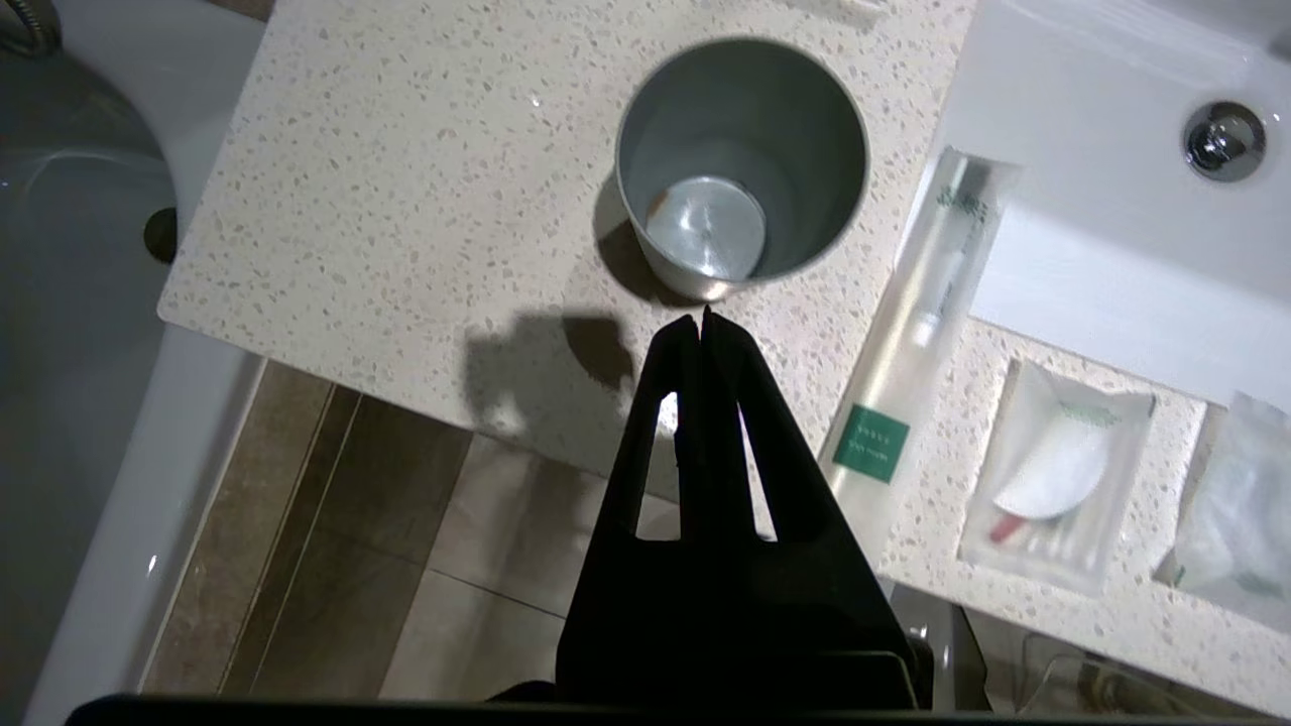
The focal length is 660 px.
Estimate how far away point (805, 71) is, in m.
0.21
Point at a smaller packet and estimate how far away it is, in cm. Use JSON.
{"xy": [1236, 515], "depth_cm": 29.9}
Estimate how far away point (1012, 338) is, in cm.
31.0
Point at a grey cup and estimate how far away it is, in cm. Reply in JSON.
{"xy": [741, 167], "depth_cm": 28.9}
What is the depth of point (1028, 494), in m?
0.30
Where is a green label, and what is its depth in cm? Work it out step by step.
Pixel: (871, 444)
Edge pixels: (860, 472), (882, 414)
Apparent size = sqrt((882 - 860)^2 + (472 - 414)^2) = 62 px
True size ≈ 2.8 cm
Depth = focal length * true size / apparent size = 660 * 2.8 / 62 = 29.8 cm
